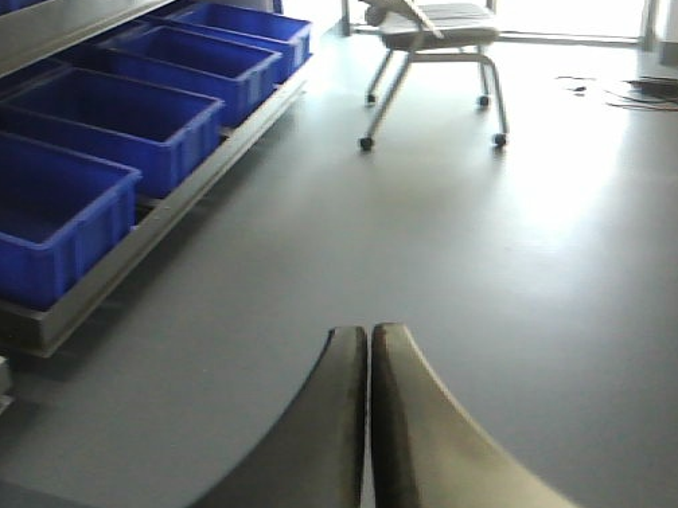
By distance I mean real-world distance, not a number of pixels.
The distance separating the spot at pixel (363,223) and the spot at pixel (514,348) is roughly 26.7 inches.
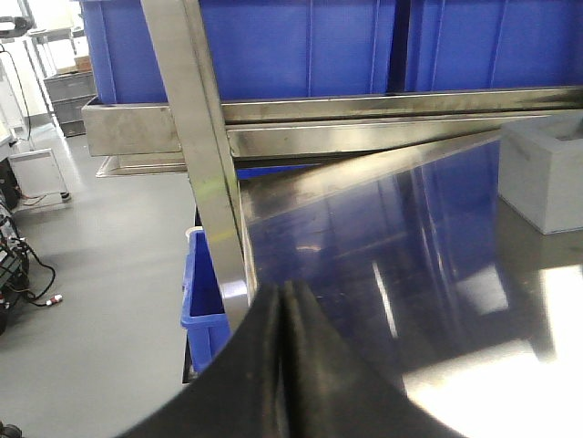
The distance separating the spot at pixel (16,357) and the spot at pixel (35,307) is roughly 11.9 inches.
